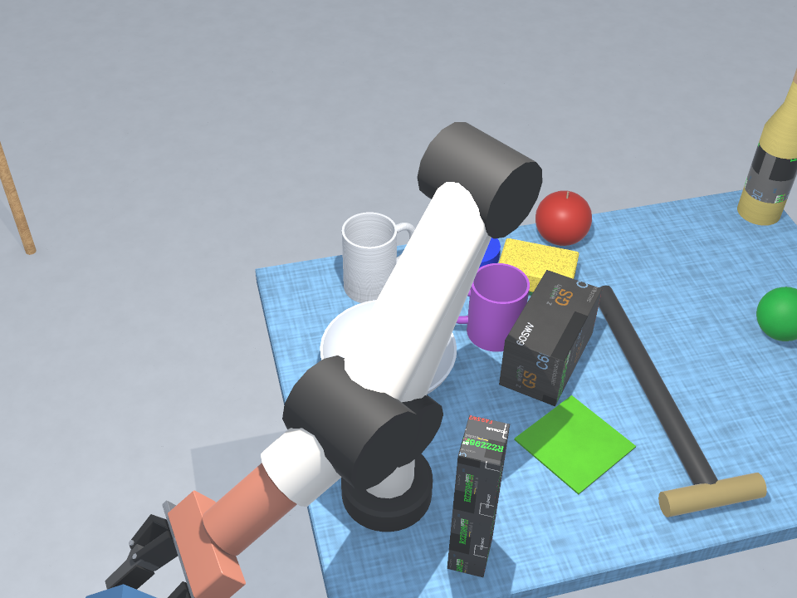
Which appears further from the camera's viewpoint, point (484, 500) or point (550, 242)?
point (550, 242)

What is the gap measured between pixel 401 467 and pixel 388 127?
2236 mm

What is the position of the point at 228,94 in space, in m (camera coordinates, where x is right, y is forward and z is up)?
(-0.556, 3.211, 0.670)

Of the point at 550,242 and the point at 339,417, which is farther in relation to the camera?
the point at 550,242

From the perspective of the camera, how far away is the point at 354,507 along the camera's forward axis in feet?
3.29

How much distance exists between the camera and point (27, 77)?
3.26 m

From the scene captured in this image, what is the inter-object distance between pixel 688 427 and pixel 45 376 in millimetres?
1717

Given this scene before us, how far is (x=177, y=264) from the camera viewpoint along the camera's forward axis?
2.63m

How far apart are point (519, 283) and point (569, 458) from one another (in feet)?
0.74

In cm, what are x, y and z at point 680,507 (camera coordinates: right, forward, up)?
(29.2, 101.7, -21.6)

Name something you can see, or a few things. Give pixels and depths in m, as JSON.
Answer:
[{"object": "ball", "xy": [779, 314], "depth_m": 1.172}, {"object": "box", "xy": [550, 337], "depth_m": 1.104}]

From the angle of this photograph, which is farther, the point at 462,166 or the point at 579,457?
the point at 579,457

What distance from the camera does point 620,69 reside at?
3.35 metres

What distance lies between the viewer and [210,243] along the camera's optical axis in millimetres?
2694

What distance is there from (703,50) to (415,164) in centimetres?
122.6

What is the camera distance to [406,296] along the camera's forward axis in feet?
2.55

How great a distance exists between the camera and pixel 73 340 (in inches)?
95.76

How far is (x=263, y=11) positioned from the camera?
359.7 cm
